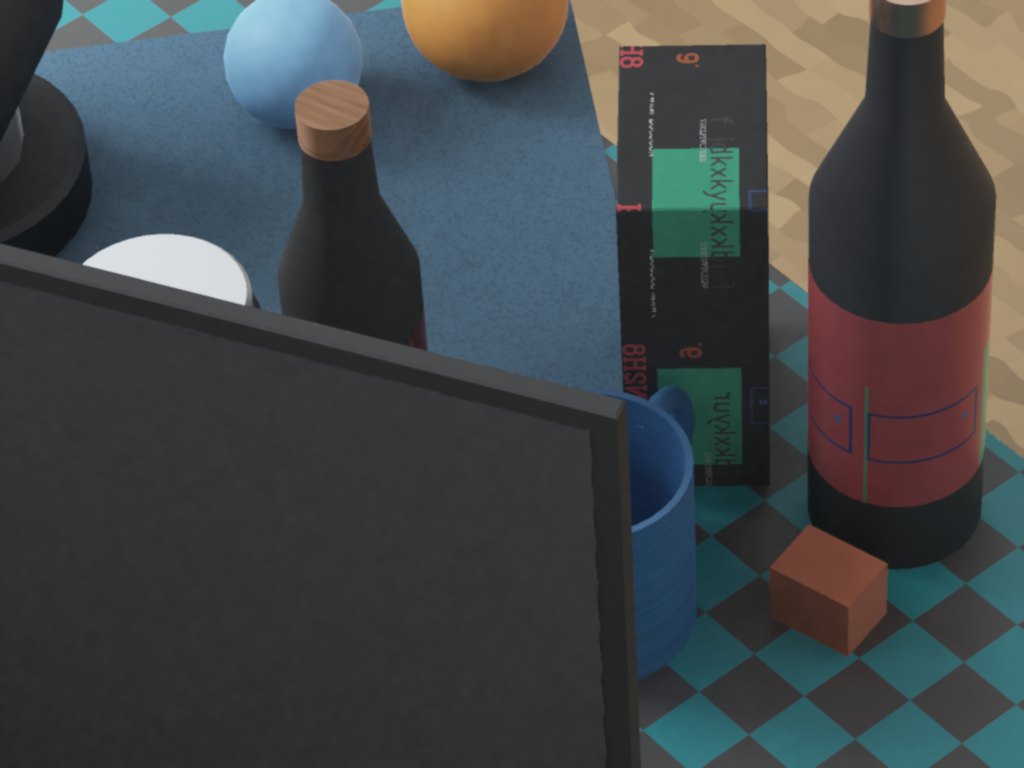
> From this photo, how wide is the block near 828,590?
a: 0.05 metres
b: 0.04 metres
a
> Depth estimate for the block near 828,590, please.
a: 3.97 metres
b: 1.81 metres
b
